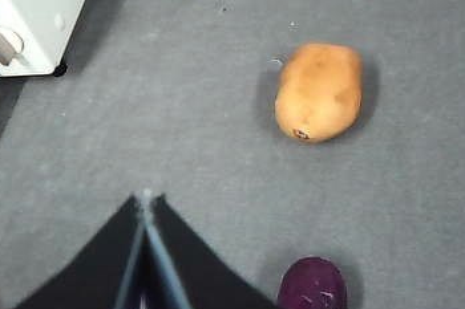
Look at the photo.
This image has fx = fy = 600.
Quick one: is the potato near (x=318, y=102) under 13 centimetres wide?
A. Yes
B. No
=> A
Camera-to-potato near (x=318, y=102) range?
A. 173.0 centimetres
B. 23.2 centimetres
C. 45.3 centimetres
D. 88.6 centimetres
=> C
